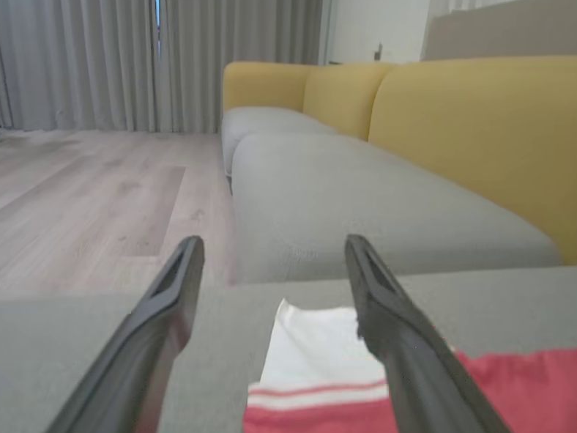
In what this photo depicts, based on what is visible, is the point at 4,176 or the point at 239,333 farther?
the point at 4,176

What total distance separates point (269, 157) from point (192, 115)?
2611mm

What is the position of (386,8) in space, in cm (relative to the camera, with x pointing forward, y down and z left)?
(211.1, -122.1, -57.1)

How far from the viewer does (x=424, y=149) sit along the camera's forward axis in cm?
120.0

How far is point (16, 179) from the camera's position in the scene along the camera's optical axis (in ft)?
5.938

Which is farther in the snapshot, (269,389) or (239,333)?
(239,333)

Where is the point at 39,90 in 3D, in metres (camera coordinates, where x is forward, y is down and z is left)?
(3.045, -1.127, 2.224)

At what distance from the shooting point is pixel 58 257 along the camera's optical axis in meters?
1.109

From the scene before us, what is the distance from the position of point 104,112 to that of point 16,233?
7.807 feet

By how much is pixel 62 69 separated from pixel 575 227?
3715 mm

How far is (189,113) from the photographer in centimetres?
339.3

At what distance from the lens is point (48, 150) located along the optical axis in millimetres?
2403

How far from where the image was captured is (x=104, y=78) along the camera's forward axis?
10.335ft

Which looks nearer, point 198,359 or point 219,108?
point 198,359

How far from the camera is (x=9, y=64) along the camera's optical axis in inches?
115.04

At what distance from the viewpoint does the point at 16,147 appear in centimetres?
245.7

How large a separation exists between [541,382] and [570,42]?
1.171 meters

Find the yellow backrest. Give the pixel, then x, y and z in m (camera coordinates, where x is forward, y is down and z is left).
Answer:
(536, 144), at (0.790, -0.156, -0.536)
